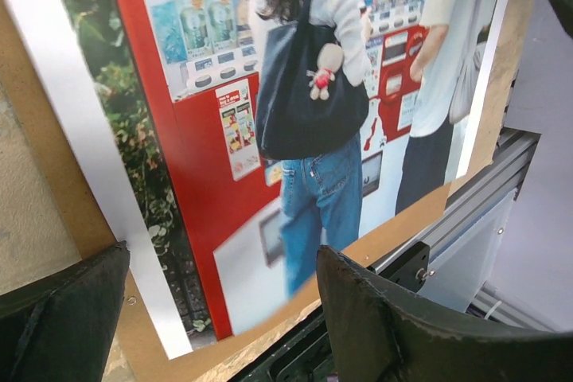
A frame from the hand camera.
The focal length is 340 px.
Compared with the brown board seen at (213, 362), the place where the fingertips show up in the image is higher.
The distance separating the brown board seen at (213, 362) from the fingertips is 12.0 centimeters.
